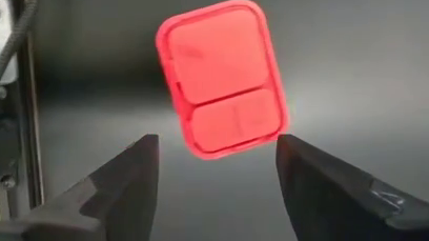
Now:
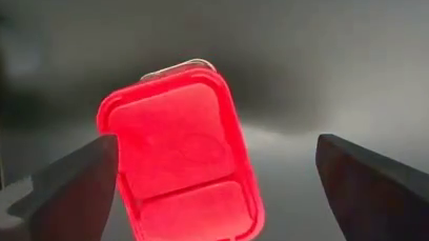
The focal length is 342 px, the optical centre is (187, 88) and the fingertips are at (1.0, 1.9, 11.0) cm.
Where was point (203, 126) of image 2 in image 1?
[245, 43]
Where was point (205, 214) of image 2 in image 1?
[243, 116]
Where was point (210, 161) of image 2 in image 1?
[249, 72]
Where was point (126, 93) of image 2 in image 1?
[183, 17]
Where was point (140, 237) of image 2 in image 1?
[190, 137]
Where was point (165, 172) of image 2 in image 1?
[213, 80]
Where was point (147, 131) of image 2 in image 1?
[201, 46]
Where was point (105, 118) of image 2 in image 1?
[165, 37]
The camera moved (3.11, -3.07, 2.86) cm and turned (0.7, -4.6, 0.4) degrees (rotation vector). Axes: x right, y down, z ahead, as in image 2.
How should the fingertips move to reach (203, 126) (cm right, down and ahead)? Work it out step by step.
Same point in image 1: (245, 43)
Lens distortion: small
Without the rotation = (245, 43) rotated by (-0.7, 4.6, -0.4) degrees = (273, 46)
Shift in y = 46 - 126 = -80 px
Pixels from centre = 46 - 88 = -42 px
Depth = (focal length × move down - pixels from centre × move ahead) / shift = (342 × (-3.07) - (-42) × 2.86) / (-80) = (-1049.94 - (-120.12)) / (-80) = -929.82 / (-80) = 11.6 cm
Right of the camera = (x - centre x) × depth / focal length = (203 - 187) × 11.6 / 342 = 0.5 cm
Down from the camera = (y - centre y) × depth / focal length = (126 - 88) × 11.6 / 342 = 1.3 cm
From the fingertips = (right, down, depth) - fingertips = (0.5, 1.3, 11.6) - (1.0, 1.9, 11.0) = (-0.5, -0.6, 0.6) cm
Between the fingers? maybe
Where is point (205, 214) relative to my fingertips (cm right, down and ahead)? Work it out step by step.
Same point in image 1: (243, 116)
Lens distortion: small
Without the rotation = (243, 116) rotated by (-0.7, 4.6, -0.4) degrees = (272, 120)
Shift in y = 120 - 214 = -94 px
Pixels from centre = 120 - 88 = 32 px
Depth = (focal length × move down - pixels from centre × move ahead) / shift = (342 × (-3.07) - 32 × 2.86) / (-94) = (-1049.94 - 91.52) / (-94) = -1141.46 / (-94) = 12.1 cm
Right of the camera = (x - centre x) × depth / focal length = (205 - 187) × 12.1 / 342 = 0.6 cm
Down from the camera = (y - centre y) × depth / focal length = (214 - 88) × 12.1 / 342 = 4.5 cm
From the fingertips = (right, down, depth) - fingertips = (0.6, 4.5, 12.1) - (1.0, 1.9, 11.0) = (-0.4, 2.6, 1.1) cm
Between the fingers? no
